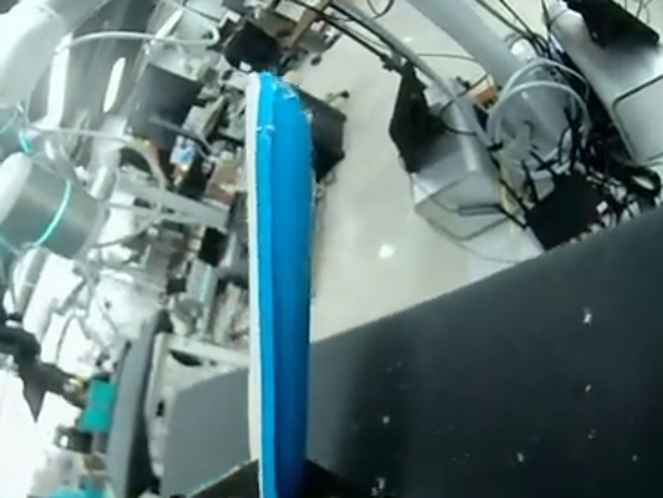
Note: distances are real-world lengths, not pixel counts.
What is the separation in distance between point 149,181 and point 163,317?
1.107 metres

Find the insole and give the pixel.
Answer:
[279, 337]

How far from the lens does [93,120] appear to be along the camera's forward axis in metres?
5.778

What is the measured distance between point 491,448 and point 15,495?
253.61 inches

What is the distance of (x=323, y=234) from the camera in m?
2.065

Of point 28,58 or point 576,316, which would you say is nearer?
point 576,316

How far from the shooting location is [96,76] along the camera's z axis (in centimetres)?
520.8

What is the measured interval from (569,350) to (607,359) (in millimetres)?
19

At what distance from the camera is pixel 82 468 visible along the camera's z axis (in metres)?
4.154

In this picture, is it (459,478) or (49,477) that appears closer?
(459,478)

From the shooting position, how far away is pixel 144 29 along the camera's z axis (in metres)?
5.724

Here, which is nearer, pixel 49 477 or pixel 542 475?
pixel 542 475

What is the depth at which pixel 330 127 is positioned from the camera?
226.7 centimetres

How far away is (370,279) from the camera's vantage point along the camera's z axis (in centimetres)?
154.9

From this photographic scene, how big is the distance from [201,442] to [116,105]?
23.752ft

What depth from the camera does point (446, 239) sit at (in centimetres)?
126.6

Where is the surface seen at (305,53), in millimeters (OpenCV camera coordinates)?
(-231, -2281, 4004)

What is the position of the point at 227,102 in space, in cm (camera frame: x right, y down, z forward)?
(-61.8, -95.4, 224.4)
